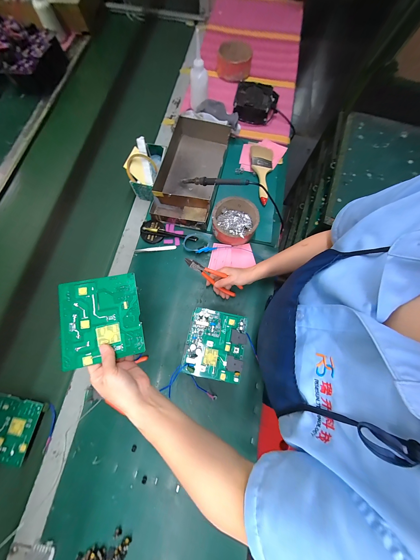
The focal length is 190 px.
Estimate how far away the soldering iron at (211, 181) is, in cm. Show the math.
Edges: (181, 181), (249, 181)
True size across the line of sight ~ 18.6 cm
Size in pixels = 249 - 181 = 68 px
Distance from the camera = focal length * true size / size in pixels = 190 * 18.6 / 68 = 52.0 cm
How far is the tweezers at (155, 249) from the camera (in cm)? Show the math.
Edges: (134, 251), (176, 247)
True size across the line of sight ~ 11.7 cm
Size in pixels = sqrt((176 - 134)**2 + (251 - 247)**2) = 42 px
Distance from the camera = focal length * true size / size in pixels = 190 * 11.7 / 42 = 52.9 cm
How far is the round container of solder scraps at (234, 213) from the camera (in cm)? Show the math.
Edges: (235, 196), (235, 246)
True size across the line of sight ~ 13.7 cm
Size in pixels = 246 - 196 = 50 px
Distance from the camera = focal length * true size / size in pixels = 190 * 13.7 / 50 = 52.1 cm
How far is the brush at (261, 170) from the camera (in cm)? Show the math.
Edges: (262, 146), (262, 204)
True size across the line of sight ~ 18.1 cm
Size in pixels = 204 - 146 = 58 px
Distance from the camera = focal length * true size / size in pixels = 190 * 18.1 / 58 = 59.3 cm
